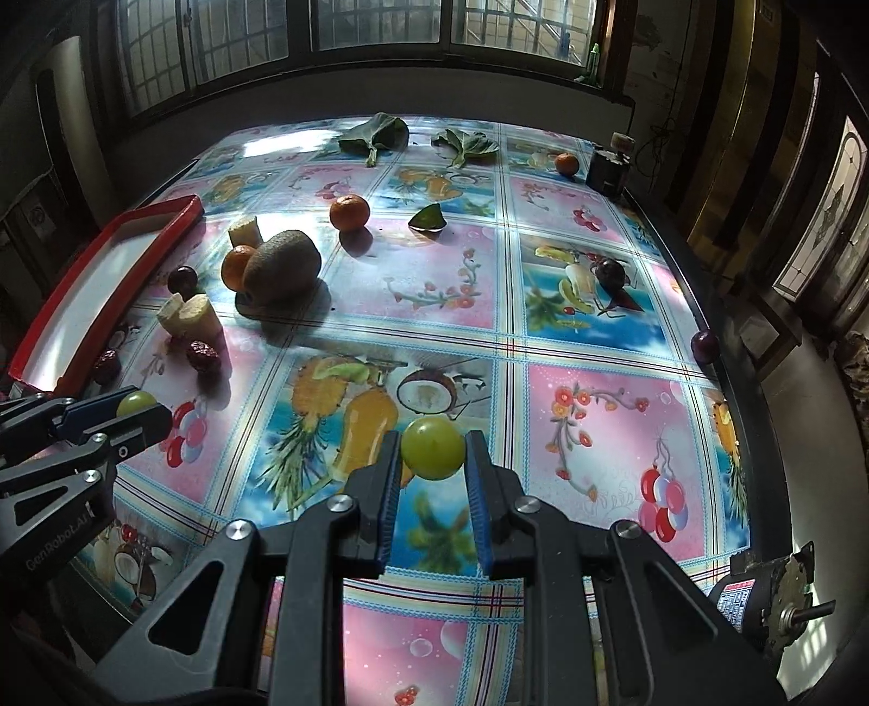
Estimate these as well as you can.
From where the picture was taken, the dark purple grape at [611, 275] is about 23.0 centimeters away.
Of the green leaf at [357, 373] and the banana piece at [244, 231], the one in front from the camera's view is the green leaf.
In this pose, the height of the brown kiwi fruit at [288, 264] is 4.1 centimeters.
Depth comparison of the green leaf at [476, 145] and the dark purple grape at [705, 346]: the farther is the green leaf.
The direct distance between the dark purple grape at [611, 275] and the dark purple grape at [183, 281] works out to 34.9 centimeters.
